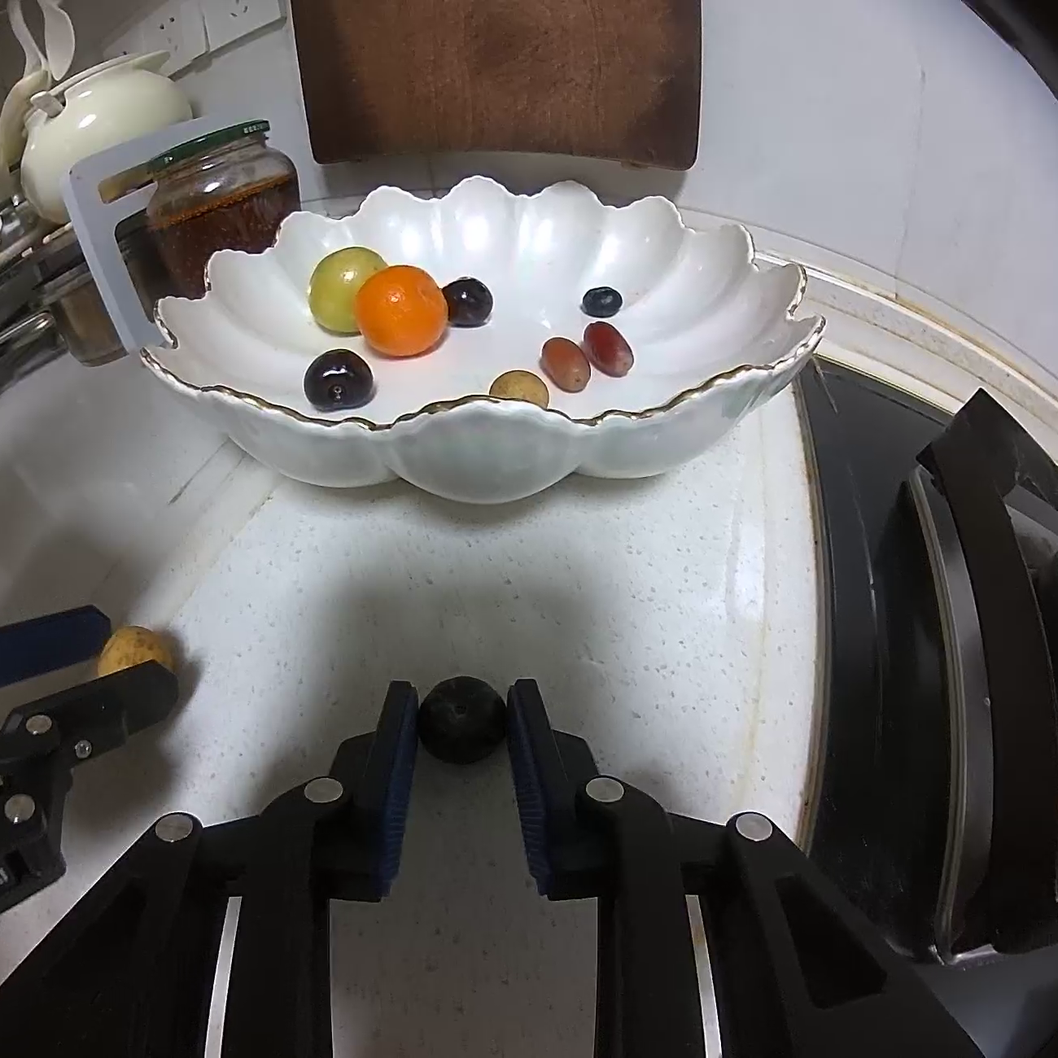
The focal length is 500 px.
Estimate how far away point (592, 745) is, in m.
0.122
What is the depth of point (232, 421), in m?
0.120
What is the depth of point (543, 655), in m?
0.140
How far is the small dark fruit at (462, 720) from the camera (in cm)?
12.4
